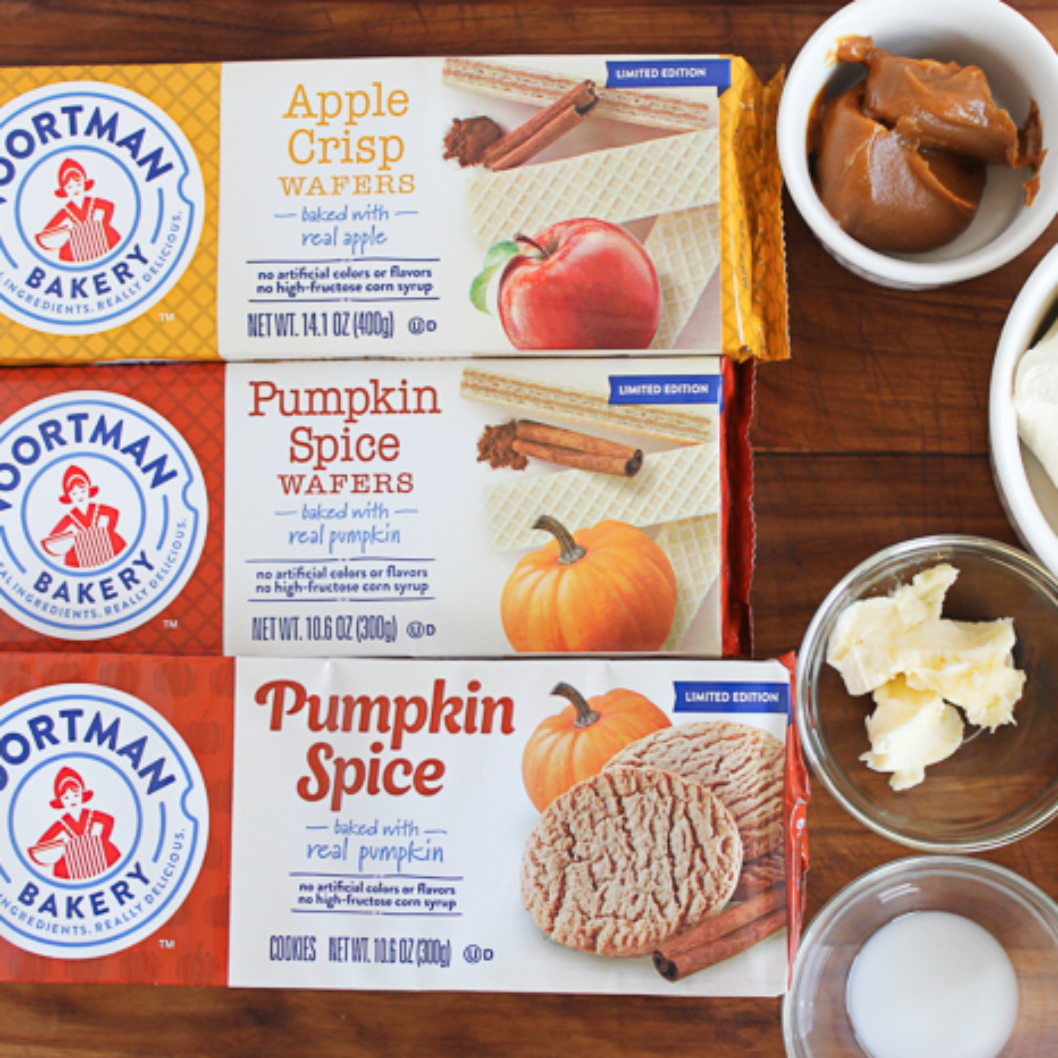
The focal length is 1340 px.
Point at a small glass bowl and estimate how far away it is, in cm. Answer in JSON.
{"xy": [988, 761], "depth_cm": 43.5}
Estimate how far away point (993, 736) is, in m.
0.43
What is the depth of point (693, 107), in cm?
41.4
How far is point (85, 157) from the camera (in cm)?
41.8
